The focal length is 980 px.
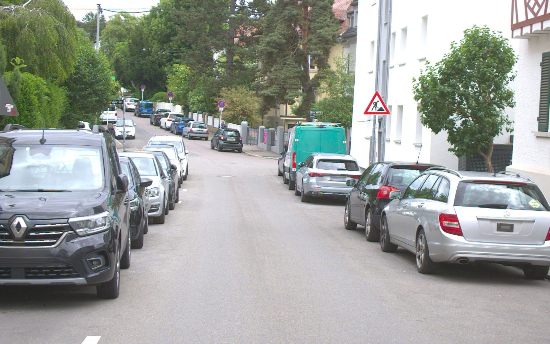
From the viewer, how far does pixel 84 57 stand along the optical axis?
35.3 m

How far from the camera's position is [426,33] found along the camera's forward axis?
104 ft

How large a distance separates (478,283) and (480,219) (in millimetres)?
912

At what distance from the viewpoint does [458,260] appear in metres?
12.6

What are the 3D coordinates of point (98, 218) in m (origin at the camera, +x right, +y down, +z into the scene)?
(-1.70, 0.48, 9.59)

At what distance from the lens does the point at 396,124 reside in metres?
36.8

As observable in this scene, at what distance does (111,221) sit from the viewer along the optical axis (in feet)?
32.1

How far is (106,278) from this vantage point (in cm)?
949

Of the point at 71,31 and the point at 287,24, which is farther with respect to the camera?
the point at 287,24

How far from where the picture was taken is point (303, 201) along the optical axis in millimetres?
29589

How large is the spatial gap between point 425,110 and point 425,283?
19.3 m

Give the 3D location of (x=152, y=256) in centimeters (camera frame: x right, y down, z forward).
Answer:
(-179, 131, 1460)

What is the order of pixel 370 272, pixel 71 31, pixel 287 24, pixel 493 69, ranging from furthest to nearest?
pixel 287 24, pixel 71 31, pixel 493 69, pixel 370 272

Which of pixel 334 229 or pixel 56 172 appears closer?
pixel 56 172

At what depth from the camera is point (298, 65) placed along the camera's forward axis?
208 feet

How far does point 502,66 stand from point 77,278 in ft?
60.7

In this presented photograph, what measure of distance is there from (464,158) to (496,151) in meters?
2.32

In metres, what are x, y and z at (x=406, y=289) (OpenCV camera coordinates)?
(1.62, 1.45, 11.85)

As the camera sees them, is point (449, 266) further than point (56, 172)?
Yes

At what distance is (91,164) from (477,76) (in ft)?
53.5

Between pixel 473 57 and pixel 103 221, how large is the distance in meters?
18.1

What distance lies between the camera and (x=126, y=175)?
12441mm

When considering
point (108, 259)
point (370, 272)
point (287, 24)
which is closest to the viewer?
point (108, 259)
